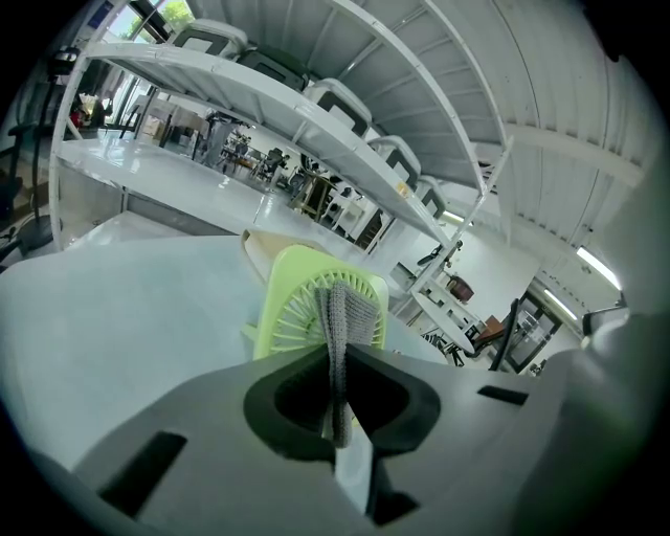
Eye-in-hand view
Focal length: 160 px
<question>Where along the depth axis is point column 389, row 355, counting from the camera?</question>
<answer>Approximately 3.4 inches</answer>
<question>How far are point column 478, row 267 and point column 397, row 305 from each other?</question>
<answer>Approximately 172.0 inches</answer>
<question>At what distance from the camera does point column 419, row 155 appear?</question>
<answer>Approximately 36.5 inches</answer>
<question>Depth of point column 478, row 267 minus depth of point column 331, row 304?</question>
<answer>Approximately 137.3 inches</answer>
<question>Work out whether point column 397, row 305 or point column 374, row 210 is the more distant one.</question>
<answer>Point column 374, row 210</answer>
